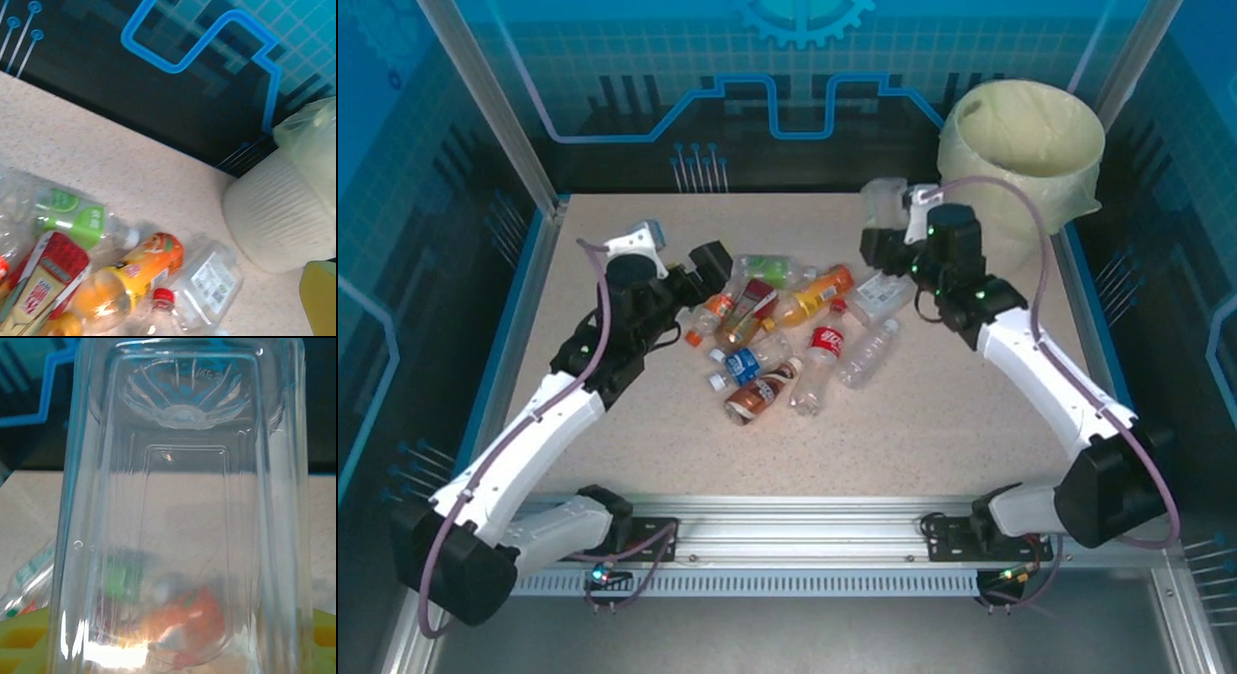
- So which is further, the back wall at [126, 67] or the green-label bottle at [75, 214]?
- Between the back wall at [126, 67] and the green-label bottle at [75, 214], the object deeper in the scene is the back wall.
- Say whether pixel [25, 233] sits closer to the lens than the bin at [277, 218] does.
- Yes.
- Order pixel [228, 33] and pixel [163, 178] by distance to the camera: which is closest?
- Pixel [228, 33] and pixel [163, 178] differ in depth, and the closer of them is pixel [228, 33].
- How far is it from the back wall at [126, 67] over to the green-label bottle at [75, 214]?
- The distance separating the back wall at [126, 67] and the green-label bottle at [75, 214] is roughly 28.9 cm.
